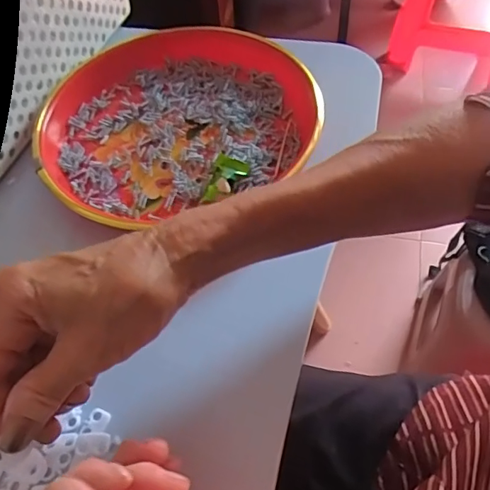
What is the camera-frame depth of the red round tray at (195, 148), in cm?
40.1
